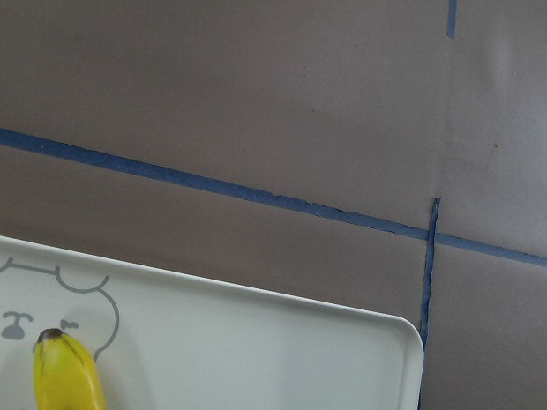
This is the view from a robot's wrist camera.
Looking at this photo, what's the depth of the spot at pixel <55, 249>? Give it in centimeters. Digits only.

25.0

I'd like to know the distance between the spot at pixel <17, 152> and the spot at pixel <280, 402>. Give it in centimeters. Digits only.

24.9

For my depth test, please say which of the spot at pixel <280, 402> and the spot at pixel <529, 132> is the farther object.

spot at pixel <529, 132>

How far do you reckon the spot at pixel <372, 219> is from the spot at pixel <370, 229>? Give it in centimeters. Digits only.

1.0

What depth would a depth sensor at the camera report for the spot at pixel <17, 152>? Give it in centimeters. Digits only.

25.1

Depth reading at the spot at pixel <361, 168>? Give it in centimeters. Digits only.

35.9

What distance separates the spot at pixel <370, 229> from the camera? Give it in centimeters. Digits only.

35.8

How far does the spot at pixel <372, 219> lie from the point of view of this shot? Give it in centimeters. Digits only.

36.0

